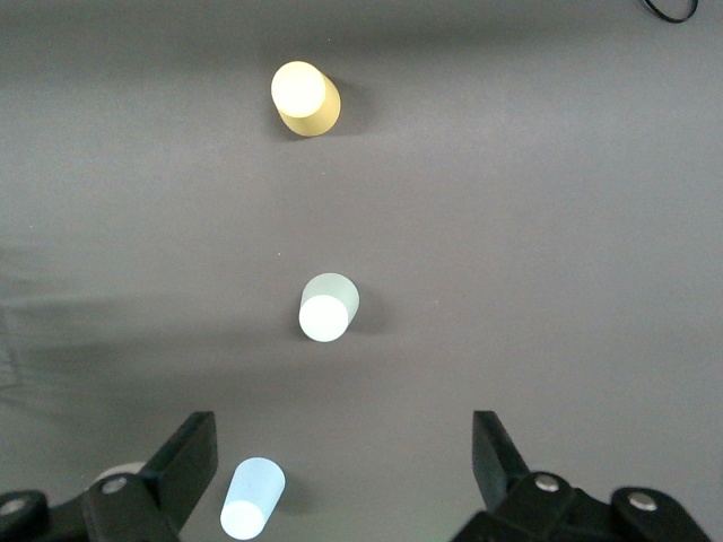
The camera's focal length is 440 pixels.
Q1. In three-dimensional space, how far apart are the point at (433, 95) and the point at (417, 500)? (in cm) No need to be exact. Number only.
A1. 56

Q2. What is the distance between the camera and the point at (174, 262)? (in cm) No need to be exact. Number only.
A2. 58

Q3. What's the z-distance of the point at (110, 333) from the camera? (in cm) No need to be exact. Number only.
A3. 60

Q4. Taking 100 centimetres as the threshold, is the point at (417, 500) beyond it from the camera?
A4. no

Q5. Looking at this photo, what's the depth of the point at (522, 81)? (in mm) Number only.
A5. 527

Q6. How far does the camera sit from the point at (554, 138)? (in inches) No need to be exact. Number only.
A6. 21

